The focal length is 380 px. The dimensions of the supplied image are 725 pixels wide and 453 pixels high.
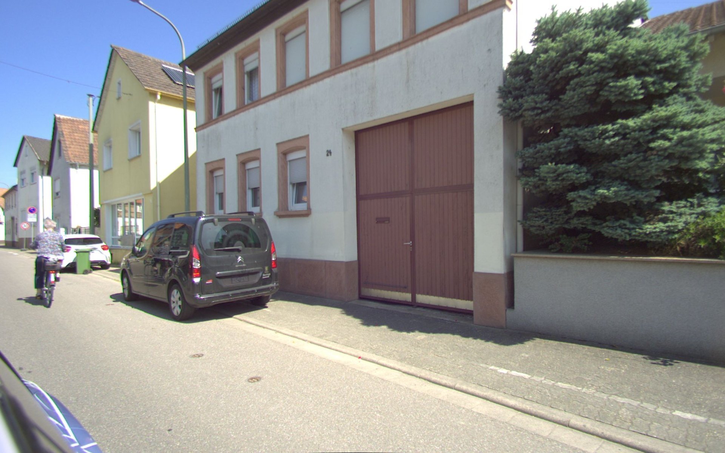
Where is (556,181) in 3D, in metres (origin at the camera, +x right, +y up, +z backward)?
(2.45, 0.53, -4.62)

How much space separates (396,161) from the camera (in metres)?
7.07

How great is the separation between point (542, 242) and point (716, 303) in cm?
248

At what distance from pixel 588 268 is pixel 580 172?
118 cm

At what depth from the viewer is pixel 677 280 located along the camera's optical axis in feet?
13.4

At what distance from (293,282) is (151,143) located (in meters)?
9.50

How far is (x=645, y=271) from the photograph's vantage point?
429cm

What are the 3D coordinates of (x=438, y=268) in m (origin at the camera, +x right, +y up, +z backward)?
(1.40, -0.71, -6.46)

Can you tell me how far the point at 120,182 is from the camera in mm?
16765

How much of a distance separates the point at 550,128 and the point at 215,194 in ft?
31.0

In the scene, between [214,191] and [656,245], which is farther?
[214,191]

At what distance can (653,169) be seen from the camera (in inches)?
162

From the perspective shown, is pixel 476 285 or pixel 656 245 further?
pixel 476 285

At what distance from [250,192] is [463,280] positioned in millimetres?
6553

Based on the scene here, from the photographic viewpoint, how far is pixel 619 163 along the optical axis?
4366 mm

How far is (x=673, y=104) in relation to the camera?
442cm

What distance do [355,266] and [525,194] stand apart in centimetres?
350

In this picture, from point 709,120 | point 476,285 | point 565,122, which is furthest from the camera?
point 476,285

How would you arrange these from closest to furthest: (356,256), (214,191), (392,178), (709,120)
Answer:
(709,120), (392,178), (356,256), (214,191)

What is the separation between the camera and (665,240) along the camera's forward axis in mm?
4292

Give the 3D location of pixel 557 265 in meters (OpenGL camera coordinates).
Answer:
(2.61, -0.51, -4.91)

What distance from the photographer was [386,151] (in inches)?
283

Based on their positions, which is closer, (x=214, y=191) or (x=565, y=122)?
(x=565, y=122)
